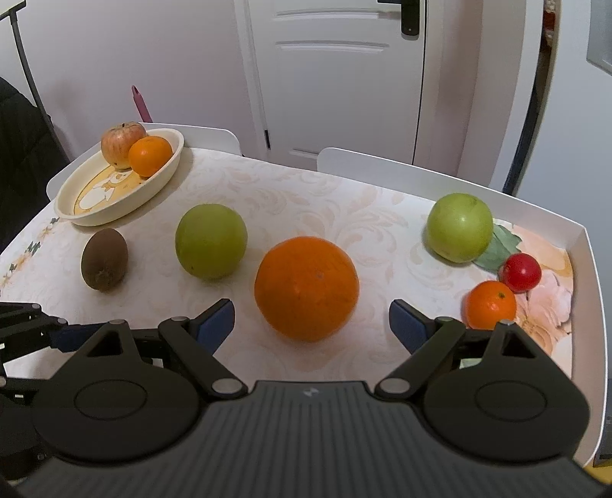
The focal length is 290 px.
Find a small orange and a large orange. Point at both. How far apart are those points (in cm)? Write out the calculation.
Small orange: at (149, 153), depth ≈ 29.1 cm
Large orange: at (306, 282), depth ≈ 13.1 cm
Offset in the image plane ≈ 22.4 cm
Depth offset = 29.1 − 13.1 = 16.0 cm
Total distance = √(offset in the image plane² + depth offset²) = √(22.4² + 16.0²) = 27.5 cm
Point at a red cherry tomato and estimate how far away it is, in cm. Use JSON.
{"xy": [521, 272], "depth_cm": 16.6}
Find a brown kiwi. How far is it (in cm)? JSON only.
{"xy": [105, 254], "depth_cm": 19.3}
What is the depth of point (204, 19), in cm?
86.1
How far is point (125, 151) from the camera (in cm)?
31.0
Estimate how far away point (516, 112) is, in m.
0.204
